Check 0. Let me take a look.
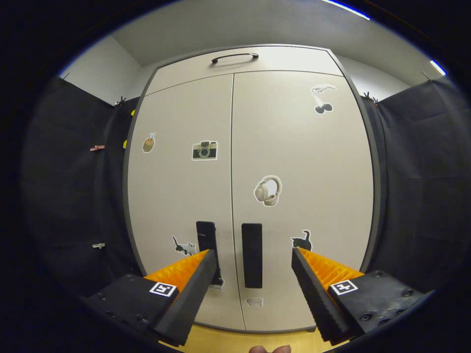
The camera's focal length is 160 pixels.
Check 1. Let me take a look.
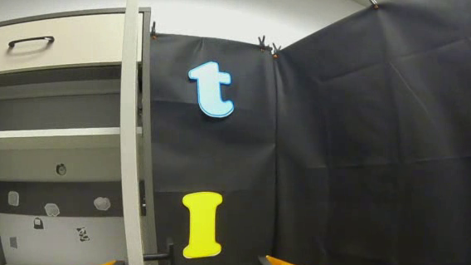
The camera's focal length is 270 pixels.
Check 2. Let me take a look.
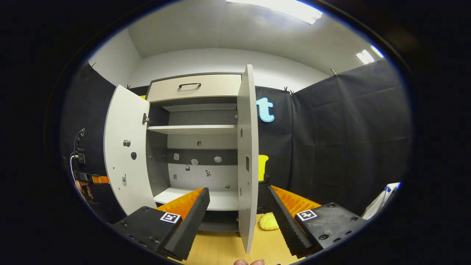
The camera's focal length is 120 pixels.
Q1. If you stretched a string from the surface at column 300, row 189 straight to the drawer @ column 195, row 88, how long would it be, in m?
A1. 1.072

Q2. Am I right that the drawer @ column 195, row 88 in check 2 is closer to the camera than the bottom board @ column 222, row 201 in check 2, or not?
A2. yep

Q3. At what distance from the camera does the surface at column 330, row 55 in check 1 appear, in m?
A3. 0.991

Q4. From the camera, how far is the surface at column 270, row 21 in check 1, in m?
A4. 1.657

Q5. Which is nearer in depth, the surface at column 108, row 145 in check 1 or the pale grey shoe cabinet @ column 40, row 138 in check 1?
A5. pale grey shoe cabinet @ column 40, row 138 in check 1

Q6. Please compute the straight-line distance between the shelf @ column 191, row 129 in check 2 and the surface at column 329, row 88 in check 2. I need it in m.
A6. 1.091

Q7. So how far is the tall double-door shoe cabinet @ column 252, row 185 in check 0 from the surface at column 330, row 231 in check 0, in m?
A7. 0.161

